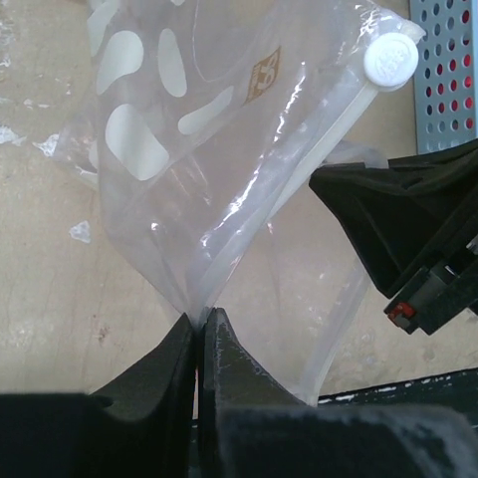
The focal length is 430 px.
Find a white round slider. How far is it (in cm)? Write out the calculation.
Position in the image: (392, 60)
Edge pixels: (369, 79), (414, 42)
Apparent size = √((414 - 369)² + (79 - 42)²) = 58 px
True size ≈ 1.6 cm
Depth = focal length · true size / apparent size = 430 · 1.6 / 58 = 11.9 cm
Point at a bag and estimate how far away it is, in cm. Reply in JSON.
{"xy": [328, 95], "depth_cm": 13.1}
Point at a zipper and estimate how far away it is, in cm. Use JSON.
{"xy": [318, 149], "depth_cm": 13.7}
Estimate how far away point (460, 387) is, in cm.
44.5
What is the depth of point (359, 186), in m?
0.209
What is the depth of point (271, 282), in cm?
38.7
